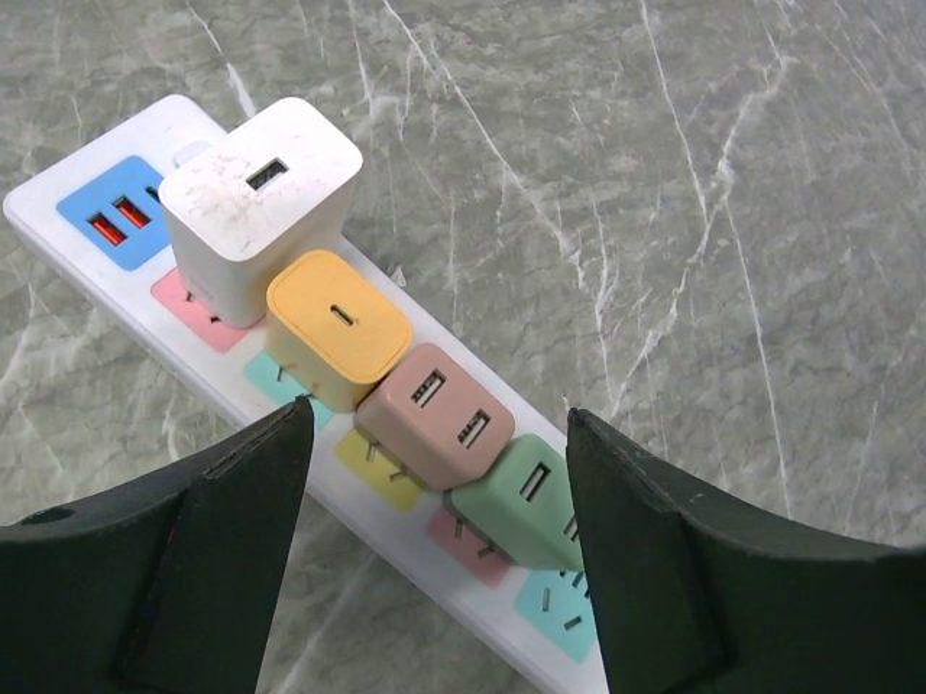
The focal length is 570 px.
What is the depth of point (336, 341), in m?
0.164
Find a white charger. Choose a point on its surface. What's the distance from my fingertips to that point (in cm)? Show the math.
Where the fingertips would meet: at (438, 418), depth ≈ 14.9 cm
White charger: at (262, 198), depth ≈ 15.6 cm
Ahead = object depth - fingertip depth = 15.6 - 14.9 = 0.7 cm
Right of the fingertips ≈ -4.9 cm
Down from the fingertips ≈ -6.0 cm
Total distance = sqrt(ahead^2 + right^2 + down^2) = sqrt(0.7^2 + (-4.9)^2 + (-6.0)^2) = 7.8 cm
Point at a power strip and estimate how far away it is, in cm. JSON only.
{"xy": [531, 615], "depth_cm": 20.1}
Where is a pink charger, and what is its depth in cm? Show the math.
Pixel: (436, 418)
Edges: (387, 377), (487, 469)
Size in pixels = sqrt((487 - 387)^2 + (469 - 377)^2) = 136 px
Physical size ≈ 4.0 cm
Distance = focal length * physical size / size in pixels = 570 * 4.0 / 136 = 16.8 cm
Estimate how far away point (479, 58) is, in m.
0.315
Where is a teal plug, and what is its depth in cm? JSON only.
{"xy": [518, 505], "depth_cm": 16.5}
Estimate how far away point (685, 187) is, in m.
0.338
